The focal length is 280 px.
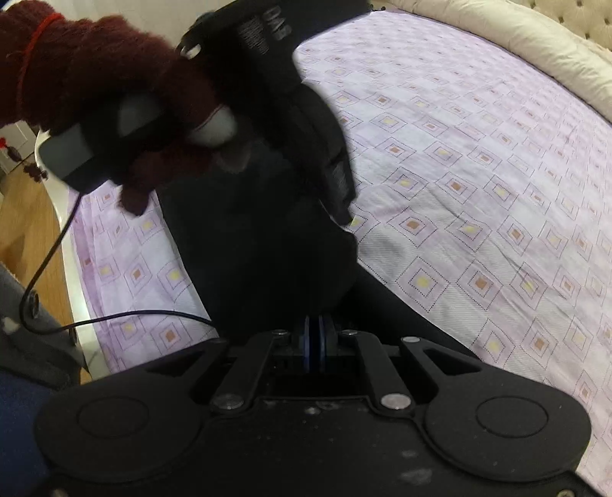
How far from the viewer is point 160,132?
12.0 cm

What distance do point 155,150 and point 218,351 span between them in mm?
112

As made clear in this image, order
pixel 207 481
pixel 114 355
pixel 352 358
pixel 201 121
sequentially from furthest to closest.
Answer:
pixel 114 355 > pixel 201 121 > pixel 352 358 > pixel 207 481

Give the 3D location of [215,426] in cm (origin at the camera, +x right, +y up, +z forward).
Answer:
(-2.0, -3.6, 5.0)

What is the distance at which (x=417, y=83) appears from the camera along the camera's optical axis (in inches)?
14.46

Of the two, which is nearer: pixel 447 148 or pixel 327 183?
pixel 327 183

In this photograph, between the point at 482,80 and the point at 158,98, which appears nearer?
the point at 158,98

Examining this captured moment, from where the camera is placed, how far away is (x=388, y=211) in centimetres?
23.1

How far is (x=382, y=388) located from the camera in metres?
0.063

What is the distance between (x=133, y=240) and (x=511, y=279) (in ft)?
1.171

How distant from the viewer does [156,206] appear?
273mm

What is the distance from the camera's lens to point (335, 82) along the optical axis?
377mm

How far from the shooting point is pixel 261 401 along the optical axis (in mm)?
60

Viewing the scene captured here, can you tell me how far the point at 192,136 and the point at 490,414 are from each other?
0.517ft

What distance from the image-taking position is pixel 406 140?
0.285 meters

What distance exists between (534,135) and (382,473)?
0.461 metres

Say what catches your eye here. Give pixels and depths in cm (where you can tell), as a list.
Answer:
- lilac sheet [477,199]: 23.3 cm
- black pants [260,244]
- thin black cable [51,252]

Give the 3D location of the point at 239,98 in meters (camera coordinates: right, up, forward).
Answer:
(-0.036, 0.080, 0.123)
